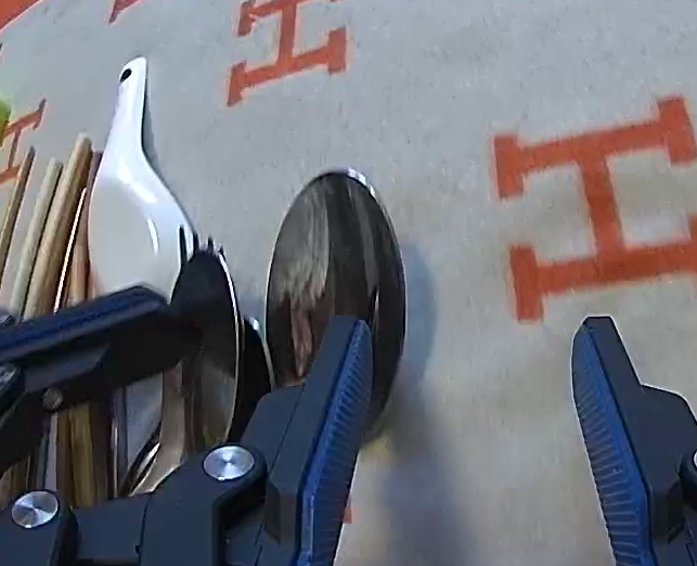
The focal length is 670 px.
Measured from the camera, the spot at (x=375, y=55) is 7in away.
In the depth comparison of the spot at (x=460, y=364) and the spot at (x=665, y=271), the closer one is the spot at (x=665, y=271).
The depth of the spot at (x=325, y=112) is 7in.
The photo places the spot at (x=437, y=211) at a depth of 6in.
In the depth comparison of the spot at (x=656, y=223) and the spot at (x=46, y=224), the closer one is the spot at (x=656, y=223).
